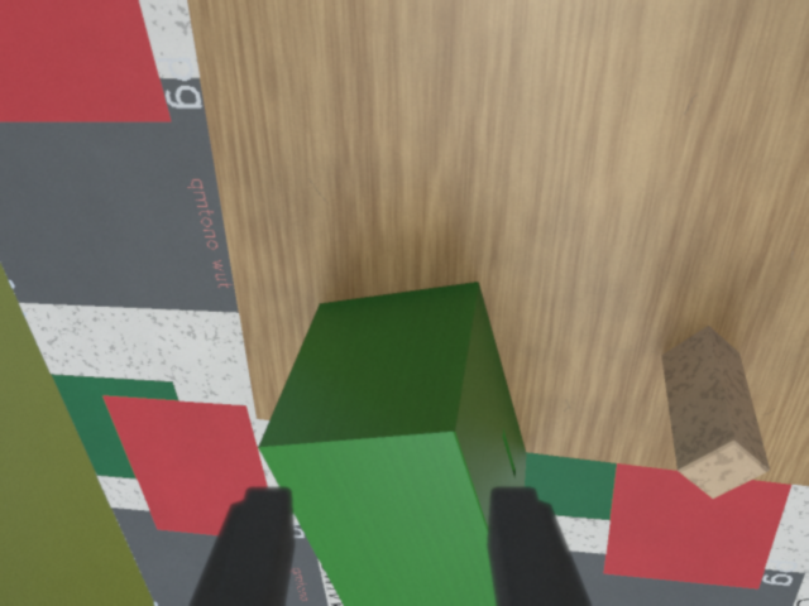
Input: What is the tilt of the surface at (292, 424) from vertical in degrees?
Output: Roughly 0 deg.
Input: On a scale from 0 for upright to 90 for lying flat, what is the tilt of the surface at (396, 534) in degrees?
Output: Roughly 90 deg.
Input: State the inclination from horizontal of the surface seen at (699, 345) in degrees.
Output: Roughly 90 deg.
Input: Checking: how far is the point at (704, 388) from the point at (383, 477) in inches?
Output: Roughly 4 inches.
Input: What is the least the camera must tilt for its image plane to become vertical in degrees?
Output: Roughly 52 deg.
